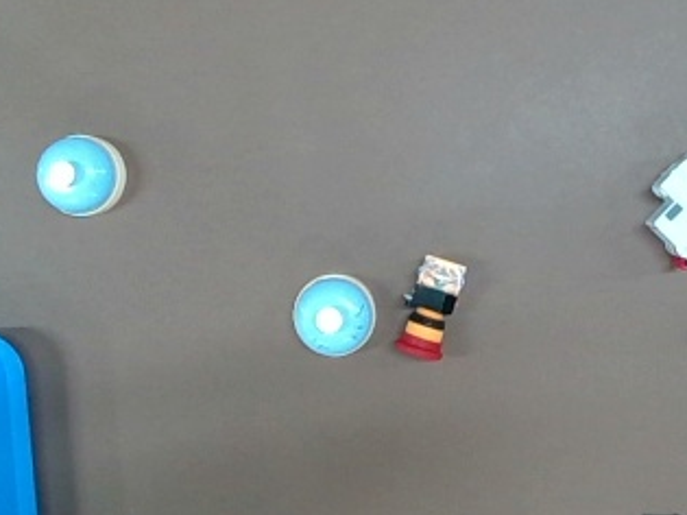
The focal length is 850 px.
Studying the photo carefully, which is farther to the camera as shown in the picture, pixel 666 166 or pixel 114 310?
pixel 114 310

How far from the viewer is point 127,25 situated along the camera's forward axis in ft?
2.266

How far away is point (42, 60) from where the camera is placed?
0.703 meters

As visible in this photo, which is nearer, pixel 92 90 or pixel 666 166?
pixel 666 166

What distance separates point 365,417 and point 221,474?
0.411 feet

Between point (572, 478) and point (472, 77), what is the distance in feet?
1.070

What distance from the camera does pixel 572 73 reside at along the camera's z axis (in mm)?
638

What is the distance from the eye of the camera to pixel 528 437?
659 mm

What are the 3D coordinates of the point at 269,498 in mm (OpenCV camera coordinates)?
(-57, 192, 694)

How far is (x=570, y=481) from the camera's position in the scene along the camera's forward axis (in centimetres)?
65.6

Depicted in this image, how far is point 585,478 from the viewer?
25.76 inches

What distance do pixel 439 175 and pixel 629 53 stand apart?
176 mm

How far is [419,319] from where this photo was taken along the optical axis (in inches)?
25.31

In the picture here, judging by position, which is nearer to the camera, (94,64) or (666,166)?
(666,166)

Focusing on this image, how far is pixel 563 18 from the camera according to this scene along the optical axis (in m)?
0.637

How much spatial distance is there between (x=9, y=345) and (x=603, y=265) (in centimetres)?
46.1

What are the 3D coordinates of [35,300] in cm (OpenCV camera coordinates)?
(-24.4, 3.3, 71.4)

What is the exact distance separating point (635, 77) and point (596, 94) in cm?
3.3

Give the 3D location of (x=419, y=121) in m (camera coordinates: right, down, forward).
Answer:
(0.061, -0.107, 0.659)

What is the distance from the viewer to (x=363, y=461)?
68.1cm

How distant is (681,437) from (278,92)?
41.8cm
